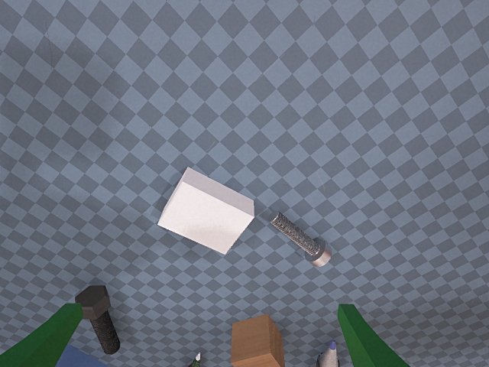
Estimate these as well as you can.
wrist-cam TCP alignment to the bolt @ (99, 316) (millimetres): left 85, then down 79
wrist-cam TCP alignment to the block @ (257, 343) (millimetres): right 20, then down 99
wrist-cam TCP alignment to the block @ (207, 212) (millimetres): left 8, then up 7
wrist-cam TCP alignment to the spot at (398, 39) (millimetres): right 75, then up 85
wrist-cam TCP alignment to the spot at (5, 104) (millimetres): left 100, then up 58
wrist-cam TCP alignment to the spot at (66, 203) (millimetres): left 89, then up 3
